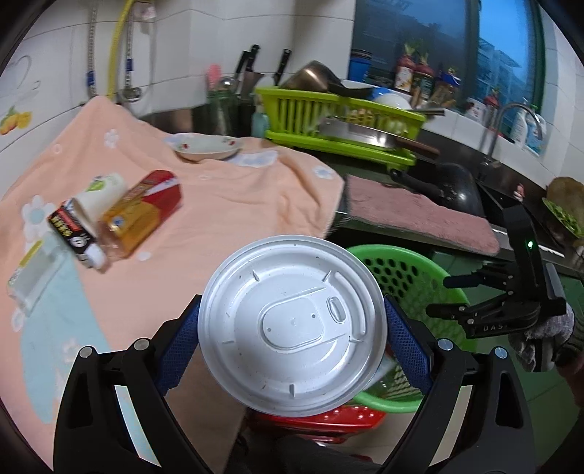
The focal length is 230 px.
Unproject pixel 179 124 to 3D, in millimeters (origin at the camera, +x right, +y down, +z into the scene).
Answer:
(-369, -360, 596)

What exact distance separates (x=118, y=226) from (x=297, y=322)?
0.246m

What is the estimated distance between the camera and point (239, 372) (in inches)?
3.61

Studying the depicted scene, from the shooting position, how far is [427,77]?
578mm

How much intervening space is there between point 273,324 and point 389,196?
0.398 m

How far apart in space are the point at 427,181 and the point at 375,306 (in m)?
0.601

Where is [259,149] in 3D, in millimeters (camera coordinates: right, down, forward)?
(-87, -219, 540)

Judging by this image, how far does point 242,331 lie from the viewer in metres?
0.102

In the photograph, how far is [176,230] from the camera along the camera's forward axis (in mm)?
293

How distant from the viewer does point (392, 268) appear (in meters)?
0.370

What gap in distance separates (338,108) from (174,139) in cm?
44.1

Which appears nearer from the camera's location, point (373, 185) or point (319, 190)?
point (319, 190)

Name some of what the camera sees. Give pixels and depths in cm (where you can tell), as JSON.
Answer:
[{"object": "peach towel", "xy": [237, 204], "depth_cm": 34.5}, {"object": "small black carton", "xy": [69, 230]}, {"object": "white paper cup", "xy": [99, 197]}, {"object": "clear flat packet", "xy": [31, 277]}, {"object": "green perforated basket", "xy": [409, 277], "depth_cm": 36.4}, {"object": "white dish", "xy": [206, 146], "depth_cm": 55.2}]

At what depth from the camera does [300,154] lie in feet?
1.548

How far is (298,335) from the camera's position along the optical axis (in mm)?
103

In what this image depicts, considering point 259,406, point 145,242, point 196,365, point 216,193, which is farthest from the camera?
point 216,193

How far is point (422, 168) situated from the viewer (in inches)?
23.98

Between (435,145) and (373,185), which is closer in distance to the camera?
(373,185)
